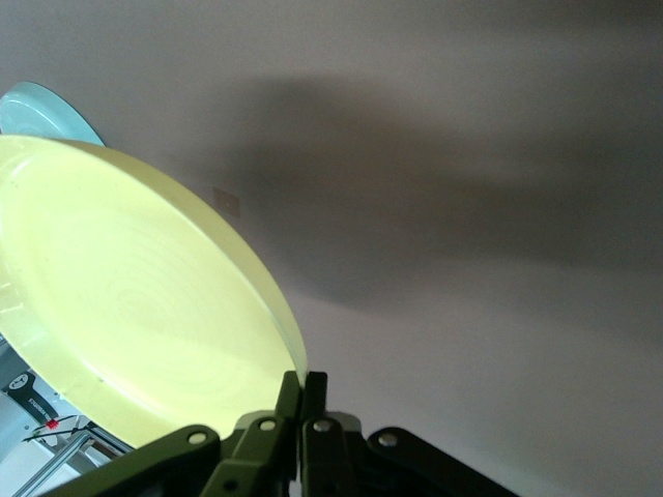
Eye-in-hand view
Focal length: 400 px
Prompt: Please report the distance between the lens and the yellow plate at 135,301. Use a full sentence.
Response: Looking through the camera, the yellow plate at 135,301 is about 18 centimetres away.

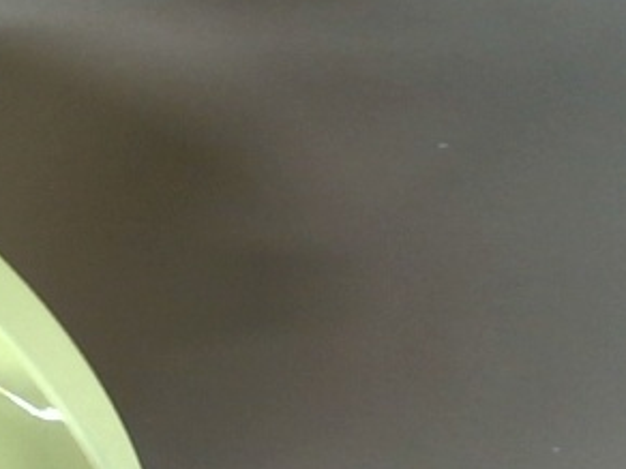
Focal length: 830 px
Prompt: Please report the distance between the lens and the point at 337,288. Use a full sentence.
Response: Looking through the camera, the point at 337,288 is about 29 centimetres away.

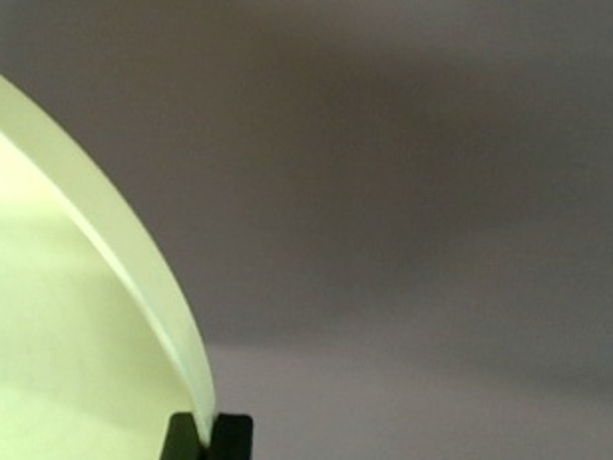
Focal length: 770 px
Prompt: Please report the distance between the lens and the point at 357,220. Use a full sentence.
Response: Looking through the camera, the point at 357,220 is about 30 centimetres away.

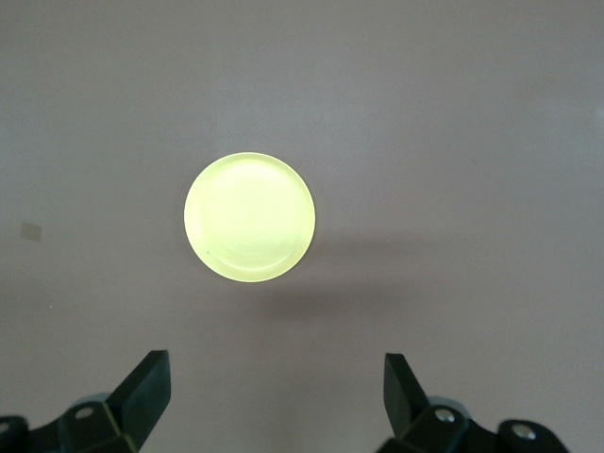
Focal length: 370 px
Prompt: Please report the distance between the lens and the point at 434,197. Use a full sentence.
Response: Looking through the camera, the point at 434,197 is about 54 centimetres away.

